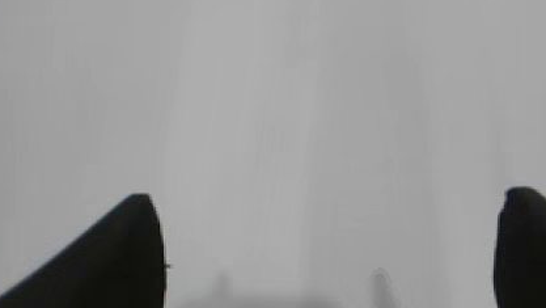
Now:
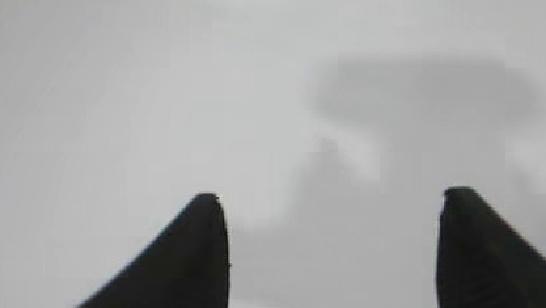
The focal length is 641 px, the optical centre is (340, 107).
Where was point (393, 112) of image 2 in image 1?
out of view
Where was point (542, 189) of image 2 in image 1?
out of view
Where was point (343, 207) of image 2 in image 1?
out of view
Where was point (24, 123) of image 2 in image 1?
out of view
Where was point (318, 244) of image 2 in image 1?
out of view
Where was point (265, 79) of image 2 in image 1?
out of view
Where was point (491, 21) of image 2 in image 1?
out of view
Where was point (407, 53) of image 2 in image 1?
out of view
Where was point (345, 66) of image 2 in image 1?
out of view
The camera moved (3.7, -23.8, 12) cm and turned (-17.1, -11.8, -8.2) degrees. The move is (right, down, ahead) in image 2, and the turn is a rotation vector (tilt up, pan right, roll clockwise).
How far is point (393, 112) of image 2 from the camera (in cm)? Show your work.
In image 1: out of view, so can't triangulate
Depth by eye ≈ 24.9 cm
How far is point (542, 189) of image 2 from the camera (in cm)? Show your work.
In image 1: out of view, so can't triangulate
Depth by eye ≈ 23.4 cm
